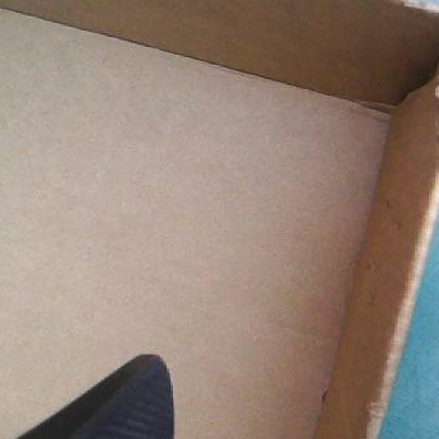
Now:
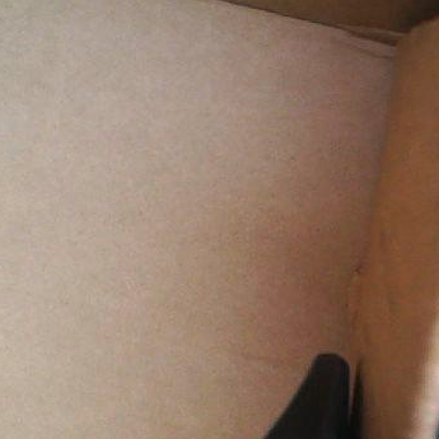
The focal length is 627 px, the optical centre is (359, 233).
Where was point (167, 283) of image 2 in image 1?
[227, 267]
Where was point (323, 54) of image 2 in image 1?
[341, 116]
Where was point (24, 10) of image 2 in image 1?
[149, 83]
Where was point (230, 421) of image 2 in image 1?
[266, 370]
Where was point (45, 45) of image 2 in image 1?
[160, 105]
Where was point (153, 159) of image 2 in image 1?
[225, 181]
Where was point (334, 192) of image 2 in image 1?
[345, 206]
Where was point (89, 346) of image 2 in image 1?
[169, 312]
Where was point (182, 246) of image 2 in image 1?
[240, 241]
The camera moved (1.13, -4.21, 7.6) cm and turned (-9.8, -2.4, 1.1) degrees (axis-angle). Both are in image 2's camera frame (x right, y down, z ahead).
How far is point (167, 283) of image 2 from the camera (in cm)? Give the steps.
In image 1: (227, 267)
Lens distortion: small
Without the rotation = (227, 267) rotated by (9.8, 2.4, -1.1) degrees = (253, 162)
Shift in y = 162 − 283 = -121 px
Pixels from centre = 162 − 233 = -71 px
Depth = (focal length × move down − pixels from centre × move ahead) / shift = (627 × (-4.21) − (-71) × 7.6) / (-121) = (-2639.67 − (-539.6)) / (-121) = -2100.07 / (-121) = 17.4 cm
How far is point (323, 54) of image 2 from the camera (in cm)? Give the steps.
In image 1: (341, 116)
Lens distortion: small
Without the rotation = (341, 116) rotated by (9.8, 2.4, -1.1) degrees = (364, 0)
Shift in y = 0 − 54 = -54 px
Pixels from centre = 0 − 233 = -233 px
Depth = (focal length × move down − pixels from centre × move ahead) / shift = (627 × (-4.21) − (-233) × 7.6) / (-54) = (-2639.67 − (-1770.8)) / (-54) = -868.87 / (-54) = 16.1 cm
